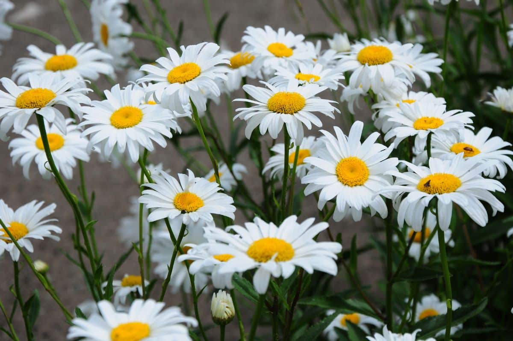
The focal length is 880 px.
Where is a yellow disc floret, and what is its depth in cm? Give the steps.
Pixel: (270, 250)
Opposite edges: (246, 251), (293, 250)
Span in the image = sqrt((293 - 246)**2 + (251 - 250)**2) = 47 px
Real span ~ 2.5 cm
Depth = focal length * real span / span in the image = 880 * 2.5 / 47 = 46.8 cm
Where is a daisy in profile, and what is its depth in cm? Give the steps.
Pixel: (275, 249)
Opposite edges: (204, 236), (341, 250)
Span in the image = sqrt((341 - 204)**2 + (250 - 236)**2) = 138 px
Real span ~ 7.2 cm
Depth = focal length * real span / span in the image = 880 * 7.2 / 138 = 45.9 cm
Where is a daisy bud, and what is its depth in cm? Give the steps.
Pixel: (222, 308)
Opposite edges: (221, 290), (223, 325)
Span in the image = sqrt((223 - 221)**2 + (325 - 290)**2) = 35 px
Real span ~ 2.1 cm
Depth = focal length * real span / span in the image = 880 * 2.1 / 35 = 52.8 cm
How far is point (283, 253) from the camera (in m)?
0.459
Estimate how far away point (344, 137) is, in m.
0.554
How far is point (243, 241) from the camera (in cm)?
47.1
